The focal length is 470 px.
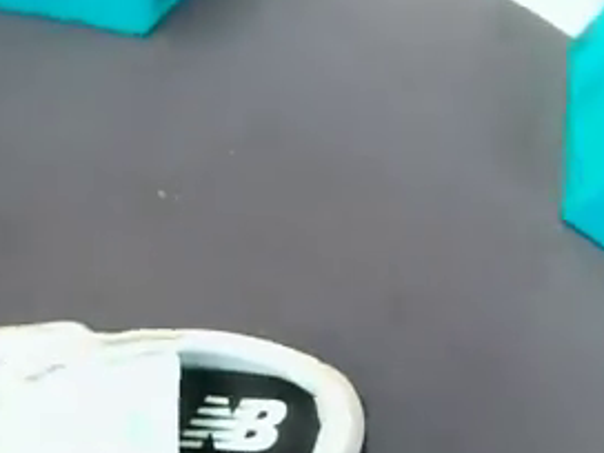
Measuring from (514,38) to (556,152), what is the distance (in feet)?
0.548

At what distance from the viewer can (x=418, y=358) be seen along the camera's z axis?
30.8 cm

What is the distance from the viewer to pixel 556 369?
325 millimetres

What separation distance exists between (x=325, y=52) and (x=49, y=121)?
9.52 inches

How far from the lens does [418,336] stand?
315 millimetres

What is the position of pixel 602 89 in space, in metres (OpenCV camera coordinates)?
(0.292, -0.157, 0.391)

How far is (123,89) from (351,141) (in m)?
0.192

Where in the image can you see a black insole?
[240,429]

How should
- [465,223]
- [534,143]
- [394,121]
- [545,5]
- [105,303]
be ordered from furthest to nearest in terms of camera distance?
[545,5] > [534,143] > [394,121] > [465,223] > [105,303]

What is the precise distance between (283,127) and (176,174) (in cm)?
9.1

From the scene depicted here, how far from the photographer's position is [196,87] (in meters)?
0.369

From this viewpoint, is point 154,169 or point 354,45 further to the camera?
point 354,45

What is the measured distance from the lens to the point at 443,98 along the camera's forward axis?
1.367 feet

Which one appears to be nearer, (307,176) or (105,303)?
(105,303)

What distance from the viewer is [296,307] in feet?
1.008

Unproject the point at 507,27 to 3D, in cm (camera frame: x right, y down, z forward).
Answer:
(23.7, -25.8, 50.1)

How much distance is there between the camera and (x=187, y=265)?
306 mm

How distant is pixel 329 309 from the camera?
31.1cm
